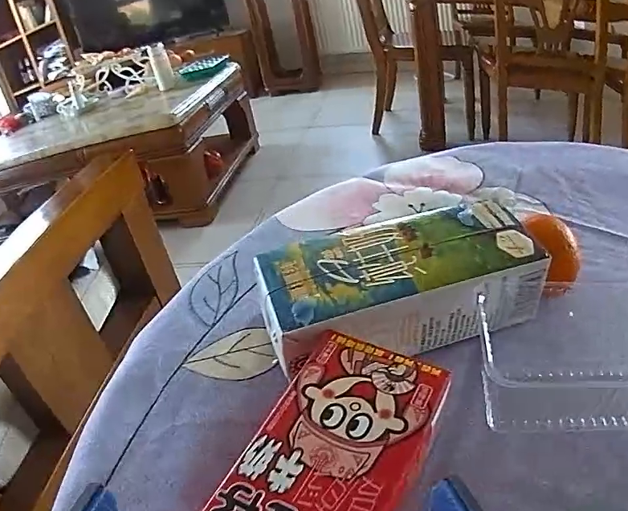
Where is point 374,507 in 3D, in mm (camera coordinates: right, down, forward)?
(17, 67, 121)

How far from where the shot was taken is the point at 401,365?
0.523 feet

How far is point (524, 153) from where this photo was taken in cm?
34.5

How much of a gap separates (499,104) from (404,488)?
183.2 cm

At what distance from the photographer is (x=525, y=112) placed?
94.81 inches

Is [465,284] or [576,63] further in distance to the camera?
[576,63]

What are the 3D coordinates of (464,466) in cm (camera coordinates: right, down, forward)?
(5.4, 7.1, 15.6)

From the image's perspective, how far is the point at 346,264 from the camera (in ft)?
0.646

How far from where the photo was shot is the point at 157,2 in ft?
10.072

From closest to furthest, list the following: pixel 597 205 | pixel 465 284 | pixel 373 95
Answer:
pixel 465 284 → pixel 597 205 → pixel 373 95

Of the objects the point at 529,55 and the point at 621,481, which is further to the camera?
the point at 529,55

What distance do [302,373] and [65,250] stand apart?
2.588 ft

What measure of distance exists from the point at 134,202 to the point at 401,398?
98.0 centimetres

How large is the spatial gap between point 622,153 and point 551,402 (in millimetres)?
267

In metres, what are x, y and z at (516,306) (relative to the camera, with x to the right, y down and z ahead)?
(0.089, 0.019, 0.204)

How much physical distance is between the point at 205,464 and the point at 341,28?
11.487ft

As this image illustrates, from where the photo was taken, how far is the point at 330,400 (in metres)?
0.150

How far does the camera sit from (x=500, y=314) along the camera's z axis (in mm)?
203

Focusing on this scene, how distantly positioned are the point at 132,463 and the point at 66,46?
3997 millimetres

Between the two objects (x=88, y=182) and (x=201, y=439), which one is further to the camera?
(x=88, y=182)

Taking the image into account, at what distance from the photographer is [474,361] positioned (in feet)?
0.639

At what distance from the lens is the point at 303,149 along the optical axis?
2.310 meters

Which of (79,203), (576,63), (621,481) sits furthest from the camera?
(576,63)
